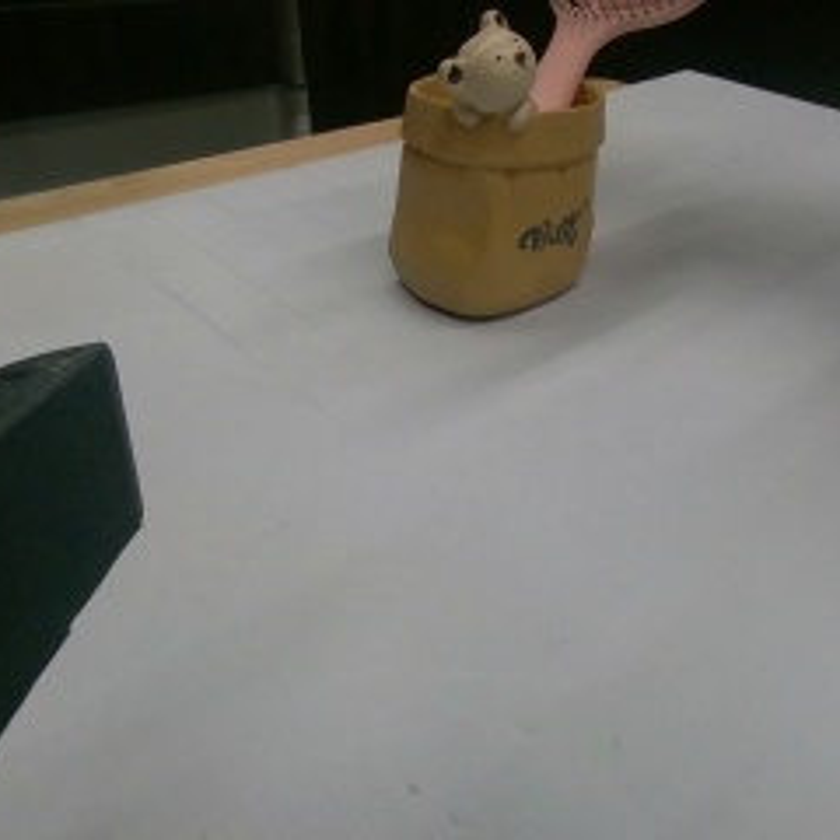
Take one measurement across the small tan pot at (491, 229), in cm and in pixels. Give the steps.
Actual span ≈ 7.4 cm
Opposite edges: (399, 186), (591, 208)
Span in the image = sqrt((591 - 399)^2 + (208 - 186)^2) = 193 px
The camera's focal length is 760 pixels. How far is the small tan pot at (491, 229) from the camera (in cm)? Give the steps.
Distance = focal length * actual span / span in the image = 760 * 7.4 / 193 = 29.1 cm
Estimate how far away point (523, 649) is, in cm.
17.6
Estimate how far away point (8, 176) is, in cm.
145.7
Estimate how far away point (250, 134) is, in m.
1.712
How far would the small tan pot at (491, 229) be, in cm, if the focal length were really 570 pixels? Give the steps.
Distance = focal length * actual span / span in the image = 570 * 7.4 / 193 = 21.9 cm
